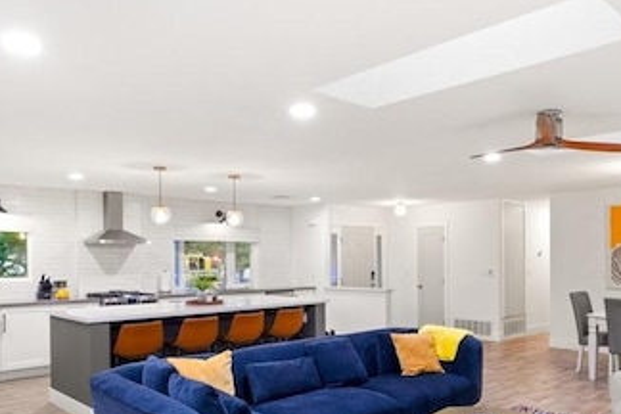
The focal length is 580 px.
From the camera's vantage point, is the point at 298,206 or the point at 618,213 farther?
the point at 298,206

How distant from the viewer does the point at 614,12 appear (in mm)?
2600

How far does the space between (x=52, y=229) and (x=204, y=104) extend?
5221 millimetres

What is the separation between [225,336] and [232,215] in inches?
66.5

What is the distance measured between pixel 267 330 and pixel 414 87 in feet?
12.6

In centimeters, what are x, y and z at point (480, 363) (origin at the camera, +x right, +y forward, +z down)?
(144, 475, 133)

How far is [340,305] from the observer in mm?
8867

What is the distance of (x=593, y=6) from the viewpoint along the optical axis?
2.78 m

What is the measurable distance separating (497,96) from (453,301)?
281 inches

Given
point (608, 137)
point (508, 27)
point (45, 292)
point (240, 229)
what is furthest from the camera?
point (240, 229)

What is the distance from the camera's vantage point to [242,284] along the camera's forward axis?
10.2 meters

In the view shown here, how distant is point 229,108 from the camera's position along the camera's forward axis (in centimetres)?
403

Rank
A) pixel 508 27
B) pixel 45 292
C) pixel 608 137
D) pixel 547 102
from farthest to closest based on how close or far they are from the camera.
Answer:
pixel 45 292, pixel 608 137, pixel 547 102, pixel 508 27

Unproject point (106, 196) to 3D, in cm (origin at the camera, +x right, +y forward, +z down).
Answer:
(-286, 854, -11)

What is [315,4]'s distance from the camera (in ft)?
7.96

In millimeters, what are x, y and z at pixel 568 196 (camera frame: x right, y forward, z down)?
(3951, 8722, -147)

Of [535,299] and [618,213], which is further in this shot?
[535,299]

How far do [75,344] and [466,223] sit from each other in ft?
22.6

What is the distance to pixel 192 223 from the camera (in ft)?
31.5

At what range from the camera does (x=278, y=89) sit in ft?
11.7

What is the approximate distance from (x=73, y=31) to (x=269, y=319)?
4.51m

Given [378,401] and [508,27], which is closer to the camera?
[508,27]

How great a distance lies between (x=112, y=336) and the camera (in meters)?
5.17
